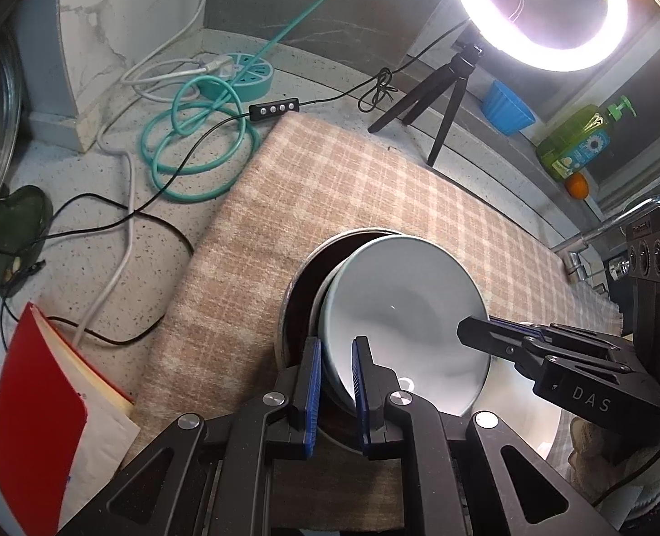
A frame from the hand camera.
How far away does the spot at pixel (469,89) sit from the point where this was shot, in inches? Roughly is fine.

17 in.

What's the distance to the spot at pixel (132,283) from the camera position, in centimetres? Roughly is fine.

21 cm.

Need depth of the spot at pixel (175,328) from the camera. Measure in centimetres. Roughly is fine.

18 cm.

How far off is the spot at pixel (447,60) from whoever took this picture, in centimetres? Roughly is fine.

40 cm.

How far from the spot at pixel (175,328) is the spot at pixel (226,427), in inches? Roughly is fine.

5 in.

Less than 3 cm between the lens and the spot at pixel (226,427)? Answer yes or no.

No.

